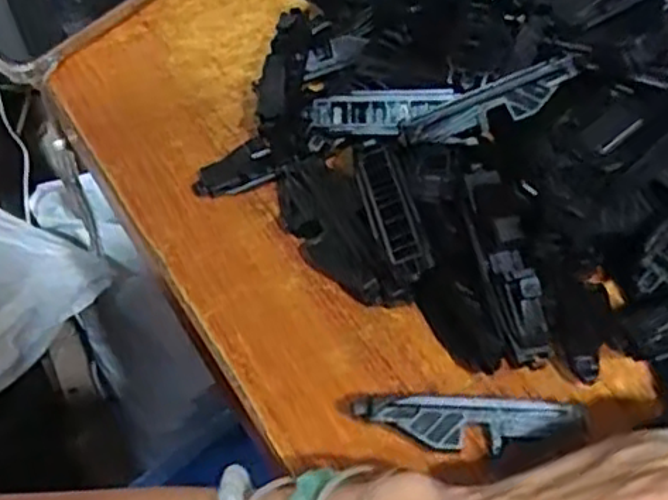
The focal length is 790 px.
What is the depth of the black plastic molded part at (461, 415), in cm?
28.4
